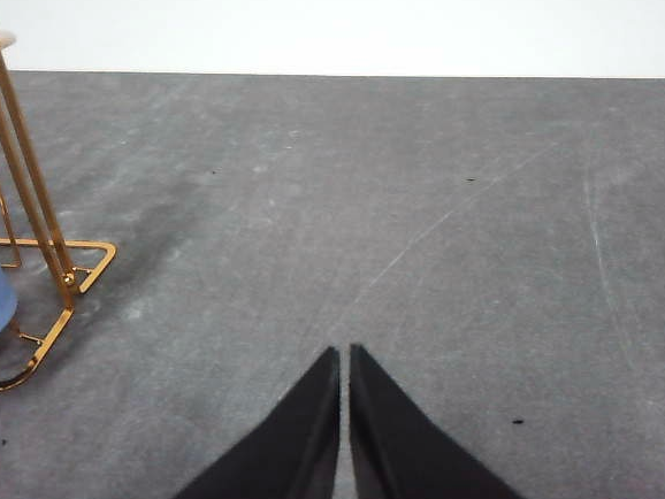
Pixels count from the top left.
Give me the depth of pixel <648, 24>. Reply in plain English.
In camera coordinates, pixel <648, 24> has a depth of 60.6 centimetres.
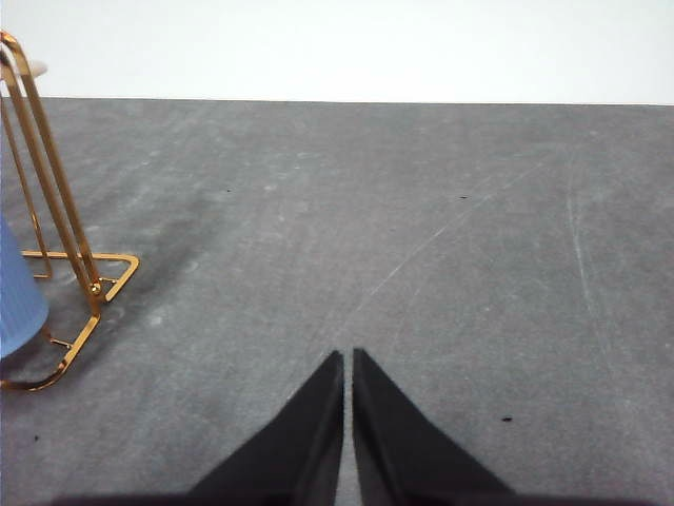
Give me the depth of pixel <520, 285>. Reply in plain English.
In camera coordinates, pixel <520, 285> has a depth of 33.4 centimetres.
